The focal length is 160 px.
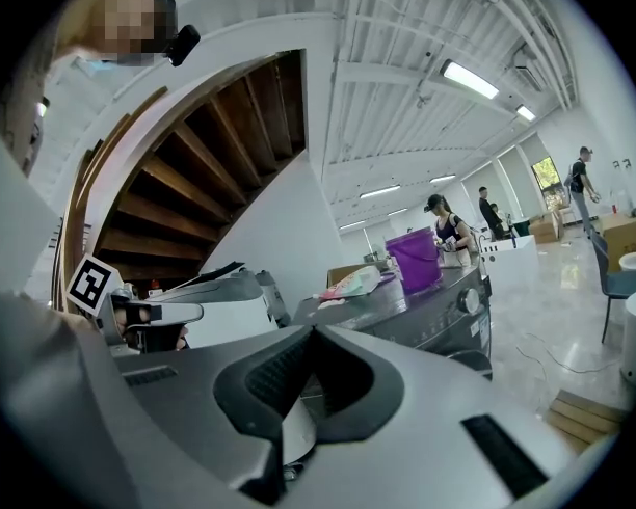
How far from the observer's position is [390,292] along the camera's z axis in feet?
1.60

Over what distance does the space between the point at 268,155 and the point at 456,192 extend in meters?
5.27

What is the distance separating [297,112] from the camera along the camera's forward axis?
51.35 inches

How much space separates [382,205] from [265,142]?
3997 mm

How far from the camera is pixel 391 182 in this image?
3.75 metres

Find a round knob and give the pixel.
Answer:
(467,300)

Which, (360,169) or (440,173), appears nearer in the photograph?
(360,169)

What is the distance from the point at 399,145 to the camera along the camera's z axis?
94.05 inches

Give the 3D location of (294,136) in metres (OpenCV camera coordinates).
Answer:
(-0.286, -1.441, 1.640)

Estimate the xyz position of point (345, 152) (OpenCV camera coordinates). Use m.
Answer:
(0.453, -1.678, 2.286)

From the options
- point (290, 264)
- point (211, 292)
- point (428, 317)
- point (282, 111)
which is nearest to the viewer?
point (428, 317)

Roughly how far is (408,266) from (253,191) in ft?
6.05

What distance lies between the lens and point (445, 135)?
6.988 feet

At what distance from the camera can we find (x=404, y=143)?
7.687 ft

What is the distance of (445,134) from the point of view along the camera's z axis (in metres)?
2.10

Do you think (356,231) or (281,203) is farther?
(356,231)

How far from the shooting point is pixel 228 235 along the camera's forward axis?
1688 mm

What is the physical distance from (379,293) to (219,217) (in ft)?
5.42
